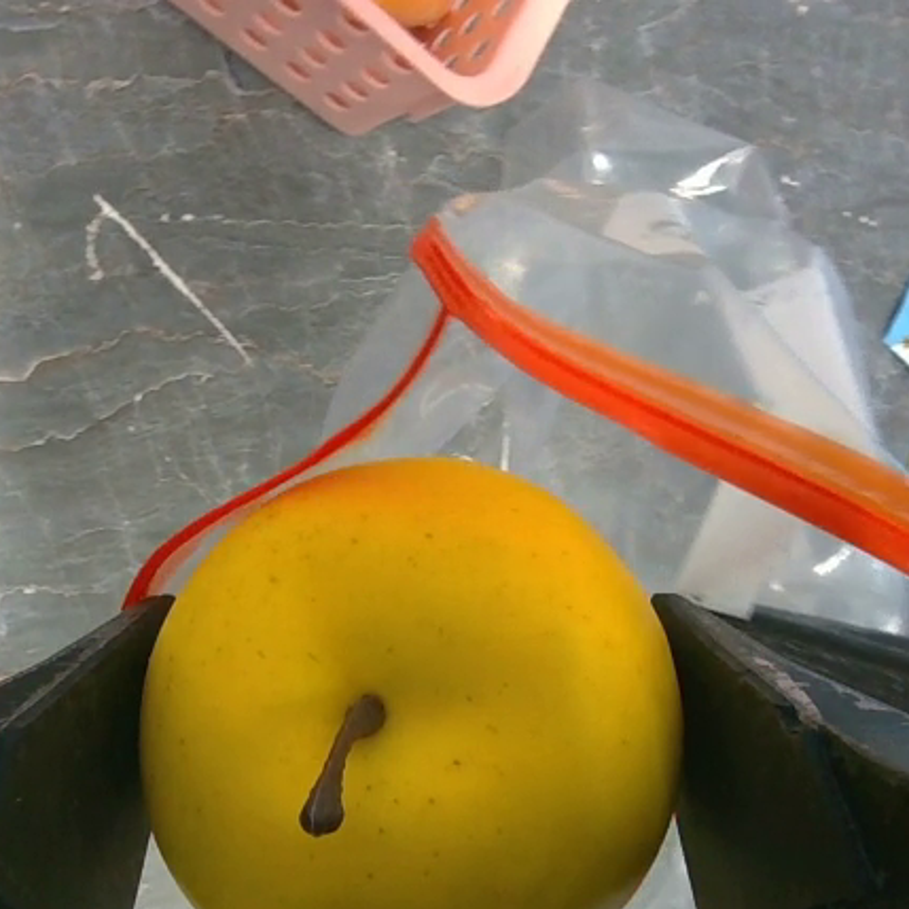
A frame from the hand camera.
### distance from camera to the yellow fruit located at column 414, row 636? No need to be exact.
About 0.10m.

